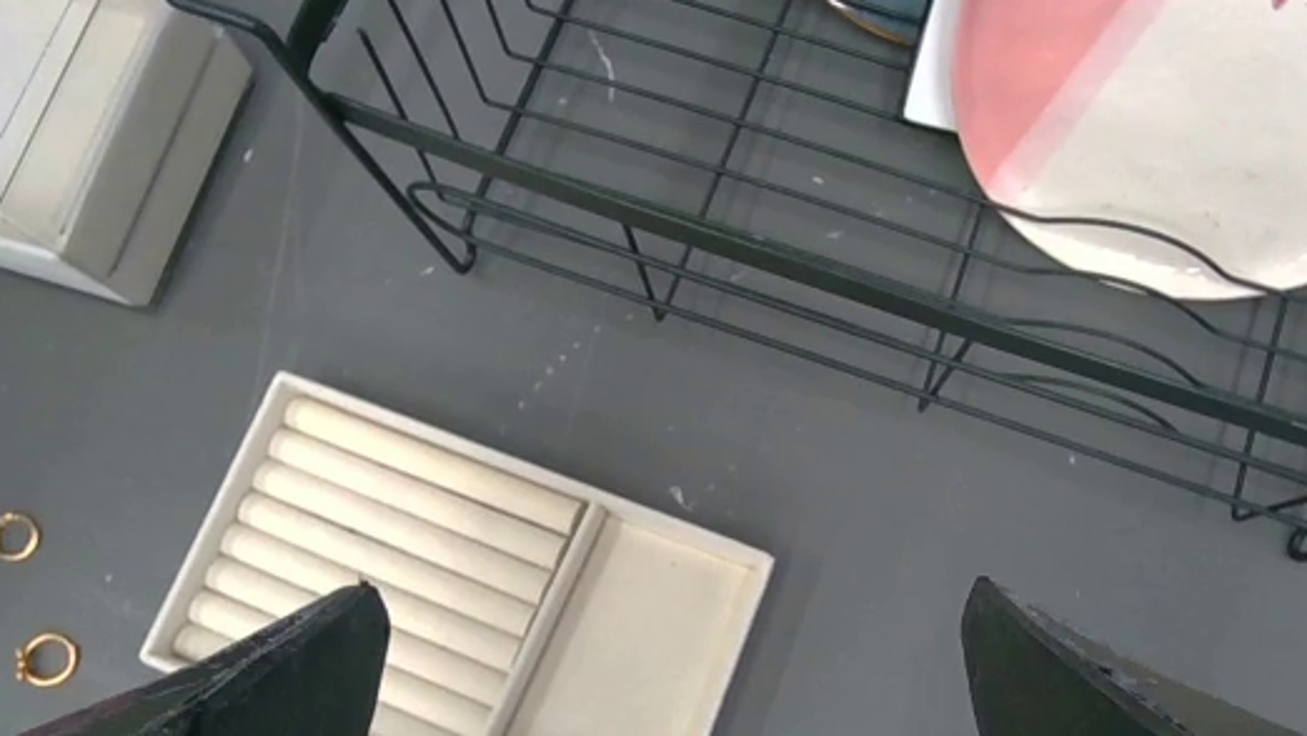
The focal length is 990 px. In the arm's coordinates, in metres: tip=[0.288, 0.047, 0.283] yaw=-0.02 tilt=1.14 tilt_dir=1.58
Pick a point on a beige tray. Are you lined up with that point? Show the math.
Beige tray: at (574, 624)
Spot straight below the gripper: (706, 695)
Offset right in the image ≈ -0.056 m
Offset up in the image ≈ 0.030 m
Image right, in the arm's axes = (cos(yaw), sin(yaw)) = (cos(-0.02), sin(-0.02)) = (1.000, -0.020)
Image up, in the arm's axes = (-sin(yaw), cos(yaw)) = (0.020, 1.000)
Move = offset right · image right + offset up · image up = -0.056 · (1.000, -0.020) + 0.030 · (0.020, 1.000) = (-0.055, 0.031) m
Target = tip + move = (0.288, 0.047) + (-0.055, 0.031) = (0.233, 0.078) m
Length of the move = √((-0.055)² + 0.031²) = 0.063 m
Lined up (within 0.02 m)? 0.063 ≥ 0.02, so no
